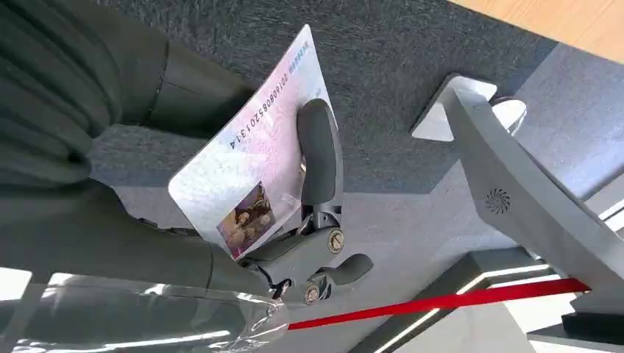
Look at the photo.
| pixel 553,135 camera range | 194.8 cm |
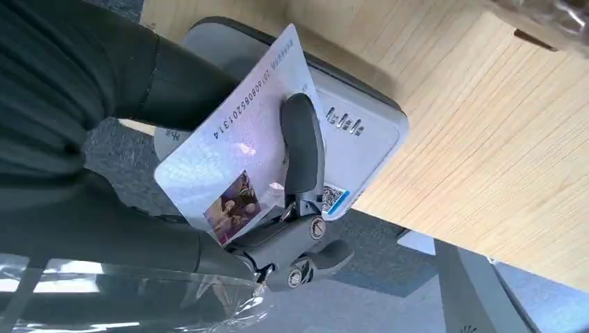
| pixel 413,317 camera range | 209.2 cm |
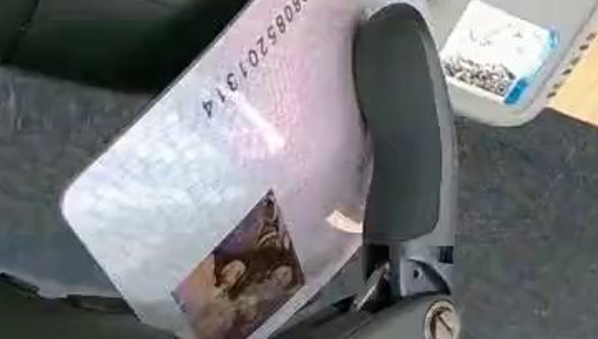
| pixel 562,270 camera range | 140.7 cm |
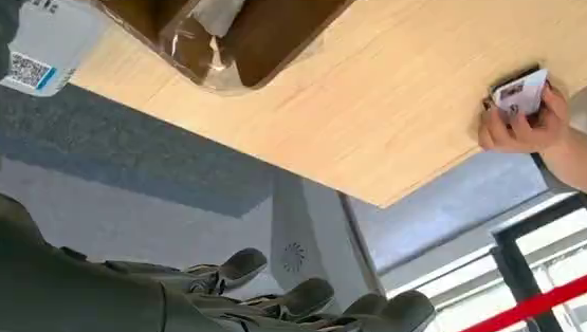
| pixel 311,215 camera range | 141.4 cm |
